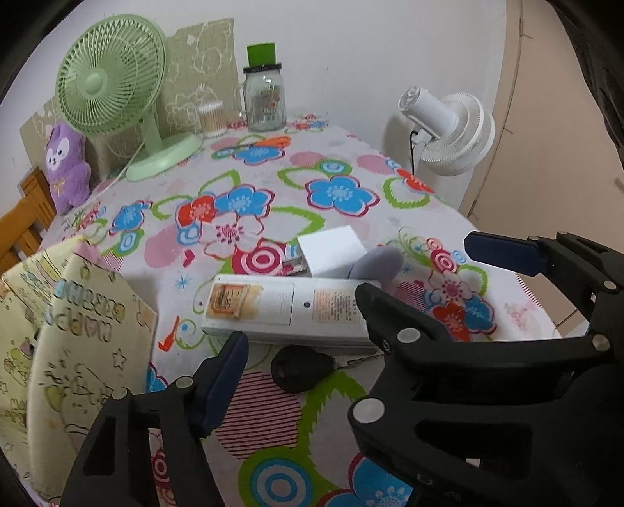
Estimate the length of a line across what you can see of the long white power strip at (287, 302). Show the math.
Actual size ≈ 4.5 cm
Endpoints: (286, 343), (289, 276)
Apparent size = √((289 − 286)² + (343 − 276)²) = 67 px
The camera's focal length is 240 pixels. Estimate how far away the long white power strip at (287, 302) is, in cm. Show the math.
Depth = focal length × actual size ÷ apparent size = 240 × 4.5 ÷ 67 = 16.1 cm
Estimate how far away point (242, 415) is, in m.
0.124
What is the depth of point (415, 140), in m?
0.543
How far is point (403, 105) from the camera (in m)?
0.491
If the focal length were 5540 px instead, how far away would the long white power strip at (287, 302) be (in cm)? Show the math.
Depth = focal length × actual size ÷ apparent size = 5540 × 4.5 ÷ 67 = 372.1 cm
